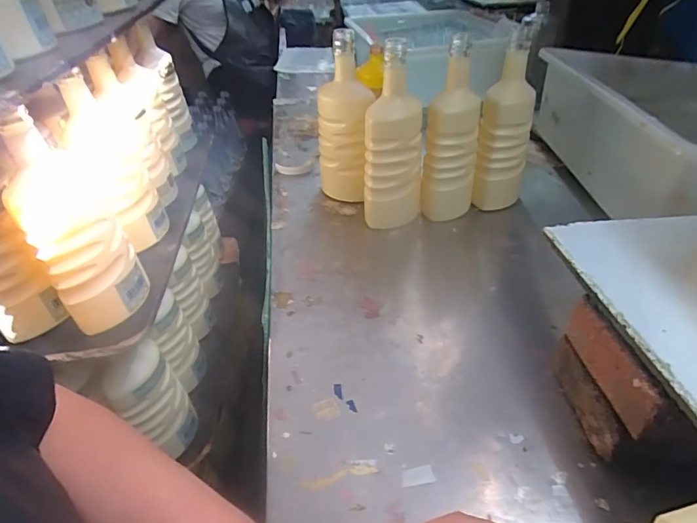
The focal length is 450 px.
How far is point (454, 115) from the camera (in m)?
0.63
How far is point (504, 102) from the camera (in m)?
0.64
